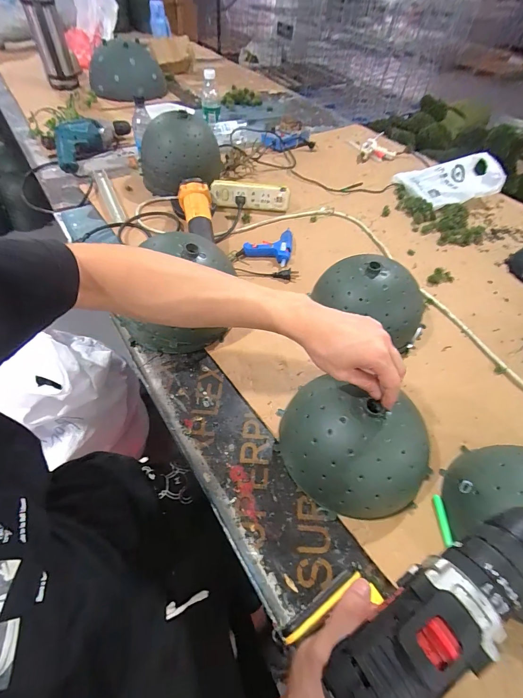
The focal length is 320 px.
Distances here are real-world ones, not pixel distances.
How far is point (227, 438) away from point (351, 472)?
0.185 m

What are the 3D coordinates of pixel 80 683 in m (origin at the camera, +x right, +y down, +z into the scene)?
(-0.179, 0.330, 0.317)

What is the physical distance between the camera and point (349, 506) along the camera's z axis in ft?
1.308

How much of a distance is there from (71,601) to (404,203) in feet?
3.565

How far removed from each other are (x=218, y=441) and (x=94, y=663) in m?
0.260

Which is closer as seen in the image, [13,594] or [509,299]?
[13,594]

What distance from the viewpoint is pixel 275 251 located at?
2.375 feet

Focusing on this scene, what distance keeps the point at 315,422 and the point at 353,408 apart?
5.2cm

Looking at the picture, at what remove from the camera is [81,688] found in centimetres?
31.6

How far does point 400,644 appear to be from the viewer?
194mm

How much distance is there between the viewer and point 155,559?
0.438 metres

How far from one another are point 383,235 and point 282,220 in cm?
27.0

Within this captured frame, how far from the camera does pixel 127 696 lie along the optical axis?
13.48 inches

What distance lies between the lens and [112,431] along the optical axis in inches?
29.69

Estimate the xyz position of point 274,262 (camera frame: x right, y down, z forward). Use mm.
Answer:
(31, -197, 729)

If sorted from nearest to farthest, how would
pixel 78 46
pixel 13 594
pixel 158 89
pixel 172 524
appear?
pixel 13 594, pixel 172 524, pixel 158 89, pixel 78 46

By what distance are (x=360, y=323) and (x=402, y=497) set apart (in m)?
0.225

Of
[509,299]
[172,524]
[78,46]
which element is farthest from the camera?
[78,46]

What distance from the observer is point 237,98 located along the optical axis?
1.382 meters

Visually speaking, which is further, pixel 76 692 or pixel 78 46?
pixel 78 46

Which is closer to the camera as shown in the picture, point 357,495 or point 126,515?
point 357,495

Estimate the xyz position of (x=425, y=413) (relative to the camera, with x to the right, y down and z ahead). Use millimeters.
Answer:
(270, 106, 527)

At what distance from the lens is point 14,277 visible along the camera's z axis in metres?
0.261
